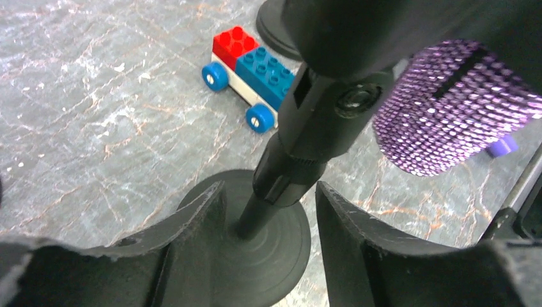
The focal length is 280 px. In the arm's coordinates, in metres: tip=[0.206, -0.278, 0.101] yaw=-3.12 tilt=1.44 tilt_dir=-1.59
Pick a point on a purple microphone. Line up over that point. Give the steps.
Purple microphone: pixel (459, 102)
Where the gripper would land: (245, 234)
Error right in the picture ≈ 0.027 m
Error up in the picture ≈ -0.016 m (measured in the arm's xy plane; from this camera angle, the point appears above the landing spot)
Picture right, in the arm's axes = (cos(yaw), sin(yaw)) = (cos(-3.12), sin(-3.12)) = (-1.000, -0.022)
Picture up, in the arm's axes = (-sin(yaw), cos(yaw)) = (0.022, -1.000)
Move = error right * picture right + error up * picture up = 0.027 * (-1.000, -0.022) + (-0.016) * (0.022, -1.000) = (-0.027, 0.015) m
Target = tip + move = (0.206, -0.278) + (-0.027, 0.015) = (0.179, -0.263) m
Length of the move = sqrt((-0.027)^2 + 0.015^2) = 0.031 m
Lined up before the move (within 0.02 m)? 0.031 >= 0.02, so no
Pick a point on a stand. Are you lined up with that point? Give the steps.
Stand: pixel (260, 263)
Where the gripper would land: (245, 234)
Error right in the picture ≈ 0.009 m
Error up in the picture ≈ -0.025 m
Picture right, in the arm's axes = (cos(yaw), sin(yaw)) = (cos(-3.12), sin(-3.12)) = (-1.000, -0.022)
Picture up, in the arm's axes = (-sin(yaw), cos(yaw)) = (0.022, -1.000)
Move = error right * picture right + error up * picture up = 0.009 * (-1.000, -0.022) + (-0.025) * (0.022, -1.000) = (-0.010, 0.025) m
Target = tip + move = (0.206, -0.278) + (-0.010, 0.025) = (0.196, -0.253) m
Length of the move = sqrt((-0.010)^2 + 0.025^2) = 0.027 m
Lined up (within 0.02 m)? 0.027 >= 0.02, so no
